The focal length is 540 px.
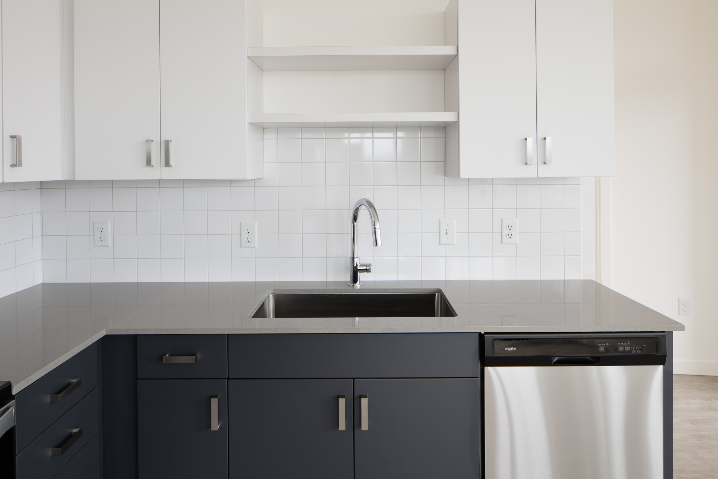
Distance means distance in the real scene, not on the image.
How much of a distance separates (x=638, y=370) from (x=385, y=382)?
81cm

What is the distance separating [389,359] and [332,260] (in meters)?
0.82

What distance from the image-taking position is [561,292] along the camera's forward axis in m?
2.17

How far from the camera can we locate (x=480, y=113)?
2.08 meters

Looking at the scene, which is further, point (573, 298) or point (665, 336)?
point (573, 298)

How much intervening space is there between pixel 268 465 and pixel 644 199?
9.14 feet

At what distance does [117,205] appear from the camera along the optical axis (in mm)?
2445

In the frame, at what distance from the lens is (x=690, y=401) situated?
3059mm

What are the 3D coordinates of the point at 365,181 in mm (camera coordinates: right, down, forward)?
(28, -262, 2445)

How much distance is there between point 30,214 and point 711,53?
3.79 m

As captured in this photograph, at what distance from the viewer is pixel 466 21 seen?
6.80 feet

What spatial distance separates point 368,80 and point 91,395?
1.65 meters

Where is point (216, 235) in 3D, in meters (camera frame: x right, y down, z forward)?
(-0.65, -0.02, 2.46)

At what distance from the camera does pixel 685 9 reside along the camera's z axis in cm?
324

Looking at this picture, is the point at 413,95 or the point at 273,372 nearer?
the point at 273,372

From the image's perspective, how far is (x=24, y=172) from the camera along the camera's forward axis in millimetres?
1835

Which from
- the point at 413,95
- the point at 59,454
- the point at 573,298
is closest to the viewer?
the point at 59,454

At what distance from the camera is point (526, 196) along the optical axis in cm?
245

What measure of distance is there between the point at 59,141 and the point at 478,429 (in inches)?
72.5

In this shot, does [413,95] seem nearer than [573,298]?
No

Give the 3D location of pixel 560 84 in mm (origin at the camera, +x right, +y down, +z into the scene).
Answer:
(774, -593, 2076)

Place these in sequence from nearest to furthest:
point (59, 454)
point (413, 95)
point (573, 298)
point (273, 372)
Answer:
point (59, 454), point (273, 372), point (573, 298), point (413, 95)

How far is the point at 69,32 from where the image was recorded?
2.08 meters
